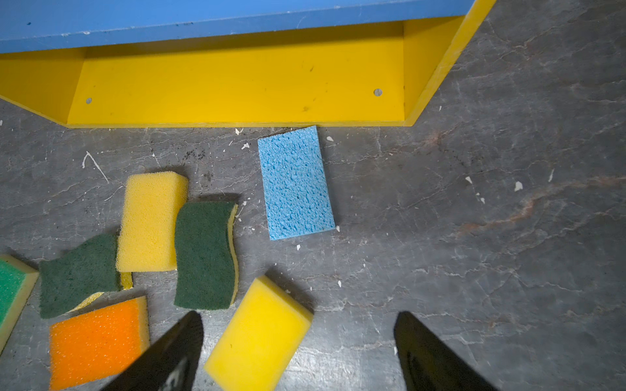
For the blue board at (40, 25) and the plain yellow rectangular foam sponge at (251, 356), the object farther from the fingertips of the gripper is the blue board.
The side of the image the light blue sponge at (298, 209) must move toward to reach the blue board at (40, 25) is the left.
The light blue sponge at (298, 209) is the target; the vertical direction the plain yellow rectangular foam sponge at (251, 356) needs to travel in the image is up.
